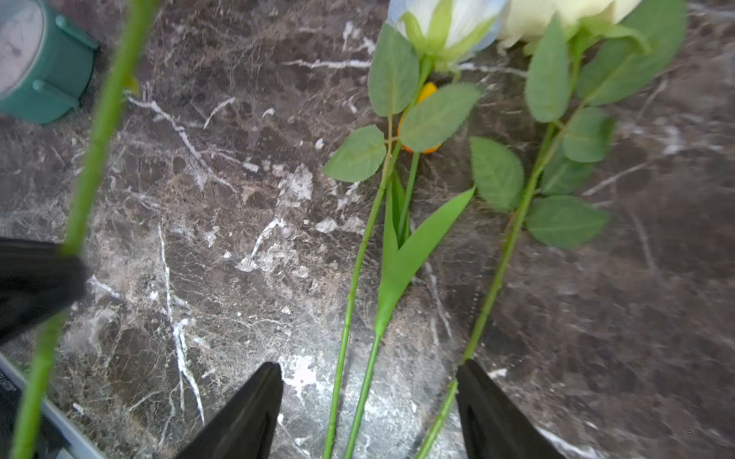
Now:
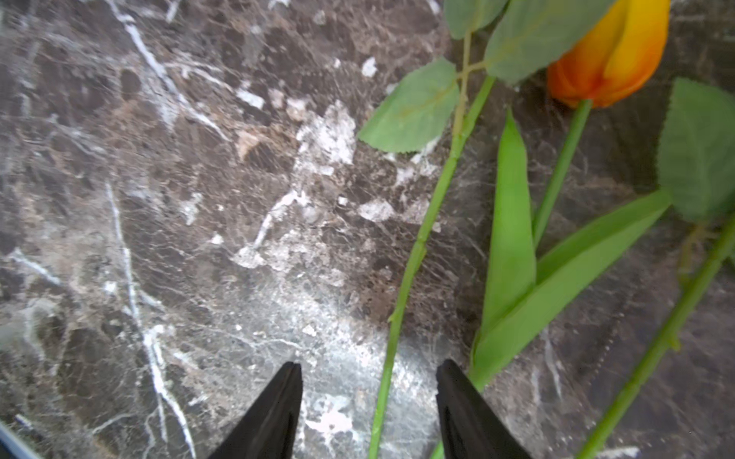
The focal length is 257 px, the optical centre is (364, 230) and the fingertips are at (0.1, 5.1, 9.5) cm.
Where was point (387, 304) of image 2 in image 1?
[335, 285]
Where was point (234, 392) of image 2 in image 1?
[234, 363]
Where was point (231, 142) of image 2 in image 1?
[238, 193]
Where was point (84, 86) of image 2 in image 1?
[150, 168]
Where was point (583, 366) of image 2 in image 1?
[462, 314]
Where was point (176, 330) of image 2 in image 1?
[196, 321]
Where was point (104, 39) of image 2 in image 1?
[166, 141]
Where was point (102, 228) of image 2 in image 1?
[152, 255]
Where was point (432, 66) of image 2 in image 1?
[368, 129]
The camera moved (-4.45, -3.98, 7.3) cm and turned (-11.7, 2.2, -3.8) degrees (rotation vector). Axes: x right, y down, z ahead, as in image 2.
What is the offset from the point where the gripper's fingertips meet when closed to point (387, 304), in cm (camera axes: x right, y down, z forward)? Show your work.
Same point in image 1: (335, 285)
Lens distortion: small
Without the rotation = (335, 285) rotated by (11.7, -2.2, 3.8) degrees = (324, 230)
Parallax in y = 230 − 304 = -74 px
Pixels from centre = 230 − 230 = 0 px
Depth = (focal length × move down − pixels from centre × move ahead) / parallax = (257 × (-3.98) − 0 × 7.3) / (-74) = (-1022.86 − 0) / (-74) = -1022.86 / (-74) = 13.8 cm
Right of the camera ≈ 1.2 cm
Down from the camera ≈ 3.7 cm
Offset = (right, down, depth) − fingertips = (1.2, 3.7, 13.8) − (0.1, 5.1, 9.5) = (1.1, -1.4, 4.3) cm
Between the fingers? no
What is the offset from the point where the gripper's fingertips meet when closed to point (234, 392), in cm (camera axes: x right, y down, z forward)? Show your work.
Same point in image 1: (234, 363)
Lens distortion: small
Without the rotation = (234, 363) rotated by (11.7, -2.2, 3.8) degrees = (225, 296)
Parallax in y = 296 − 392 = -96 px
Pixels from centre = 296 − 230 = 66 px
Depth = (focal length × move down − pixels from centre × move ahead) / parallax = (257 × (-3.98) − 66 × 7.3) / (-96) = (-1022.86 − 481.8) / (-96) = -1504.66 / (-96) = 15.7 cm
Right of the camera ≈ -8.0 cm
Down from the camera ≈ 9.3 cm
Offset = (right, down, depth) − fingertips = (-8.0, 9.3, 15.7) − (0.1, 5.1, 9.5) = (-8.1, 4.2, 6.2) cm
Between the fingers? no
